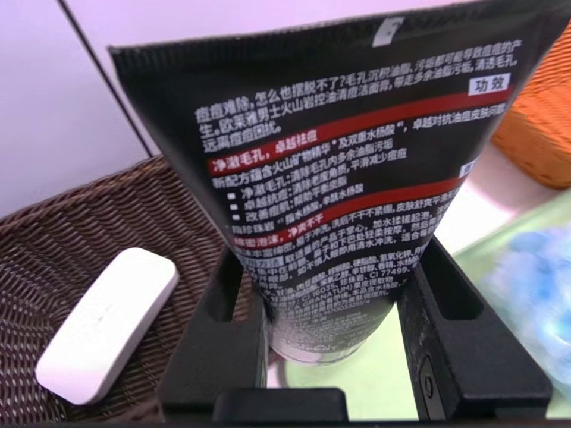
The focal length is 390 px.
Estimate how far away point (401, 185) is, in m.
0.081
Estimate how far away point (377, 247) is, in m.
0.098
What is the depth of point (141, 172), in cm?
31.9
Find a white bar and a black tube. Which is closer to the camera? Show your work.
White bar: pixel (106, 323), depth ≈ 30.4 cm
Black tube: pixel (332, 179), depth ≈ 7.6 cm
Depths: 7.6 < 30.4
Answer: black tube
